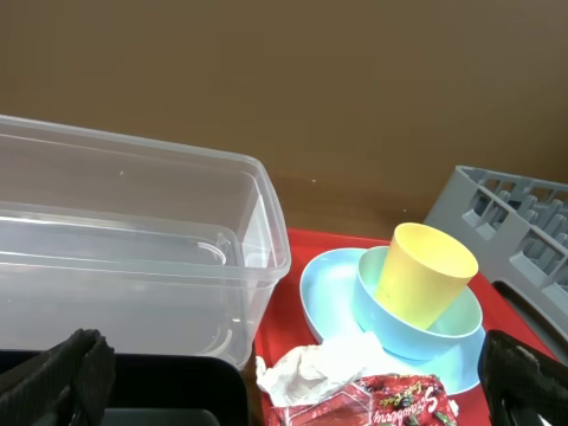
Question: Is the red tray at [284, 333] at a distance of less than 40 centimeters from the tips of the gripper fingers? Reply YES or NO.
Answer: YES.

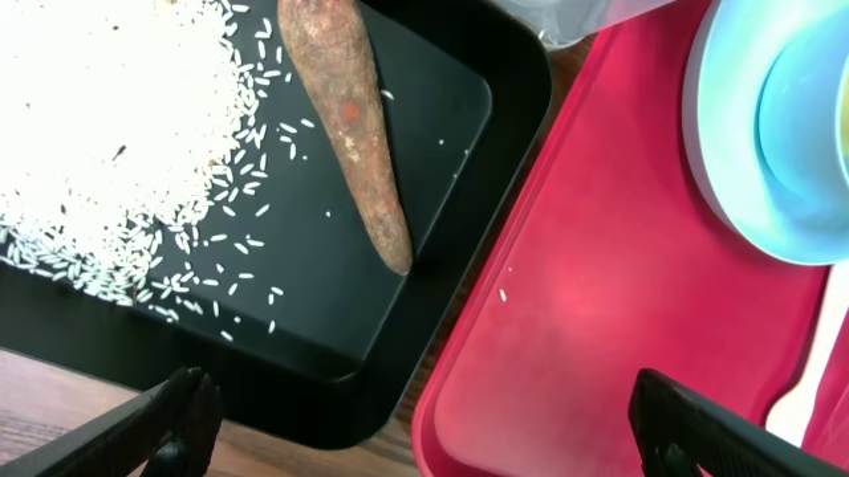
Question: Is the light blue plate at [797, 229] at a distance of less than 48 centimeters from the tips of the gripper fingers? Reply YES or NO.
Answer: YES.

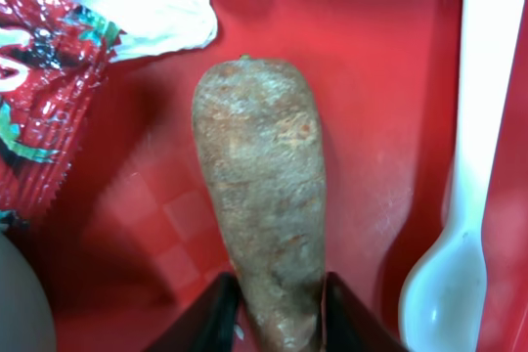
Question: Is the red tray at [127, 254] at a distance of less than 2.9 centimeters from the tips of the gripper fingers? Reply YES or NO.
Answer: NO.

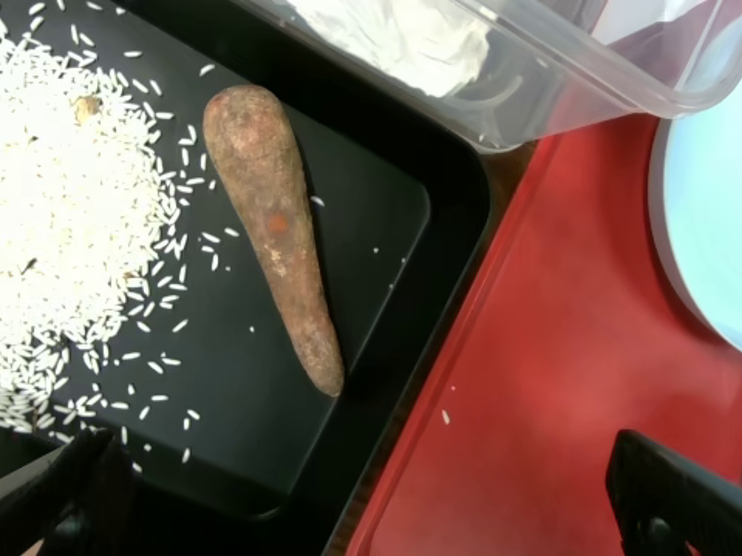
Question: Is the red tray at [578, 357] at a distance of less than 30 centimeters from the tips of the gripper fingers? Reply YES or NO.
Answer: YES.

